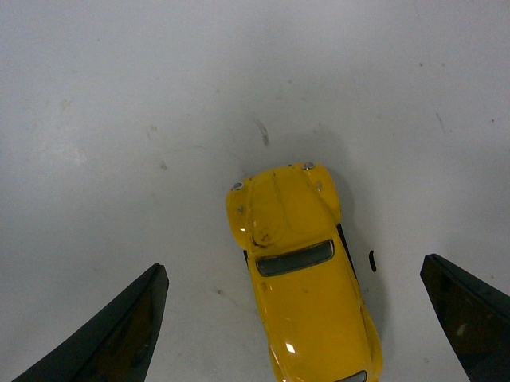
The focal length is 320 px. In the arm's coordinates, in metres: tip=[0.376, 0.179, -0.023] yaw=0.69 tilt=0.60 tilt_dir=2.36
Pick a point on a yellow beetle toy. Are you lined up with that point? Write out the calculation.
Yellow beetle toy: at (303, 271)
Going straight down, the gripper lands at: (279, 260)
Gap right in the picture ≈ 0.008 m
Gap up in the picture ≈ -0.003 m
Picture right, in the arm's axes = (cos(yaw), sin(yaw)) = (cos(0.69), sin(0.69)) = (0.771, 0.637)
Picture up, in the arm's axes = (-sin(yaw), cos(yaw)) = (-0.637, 0.771)
Move = gap right · picture right + gap up · picture up = 0.008 · (0.771, 0.637) + (-0.003) · (-0.637, 0.771) = (0.008, 0.003) m
Goal = tip + move = (0.376, 0.179) + (0.008, 0.003) = (0.384, 0.182) m
Distance to move = √(0.008² + 0.003²) = 0.009 m
Lined up (within 0.02 m)? 0.009 < 0.02, so yes
